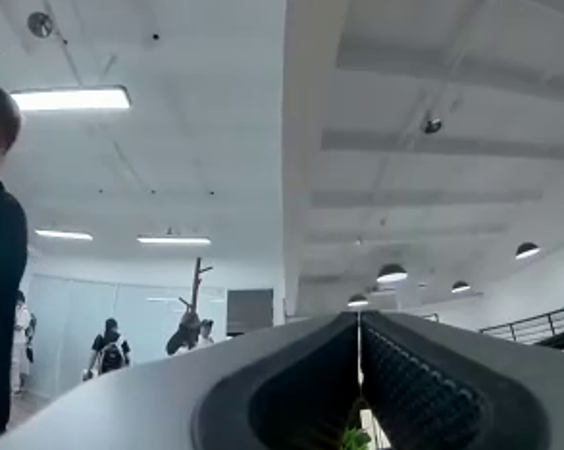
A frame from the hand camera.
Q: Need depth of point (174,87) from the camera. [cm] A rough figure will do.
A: 307 centimeters
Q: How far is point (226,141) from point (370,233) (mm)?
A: 3678 millimeters
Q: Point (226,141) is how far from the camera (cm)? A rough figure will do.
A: 391 centimeters
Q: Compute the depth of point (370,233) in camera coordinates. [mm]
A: 6069 millimeters
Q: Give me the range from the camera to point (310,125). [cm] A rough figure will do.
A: 140 centimeters
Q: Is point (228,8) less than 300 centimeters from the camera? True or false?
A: True
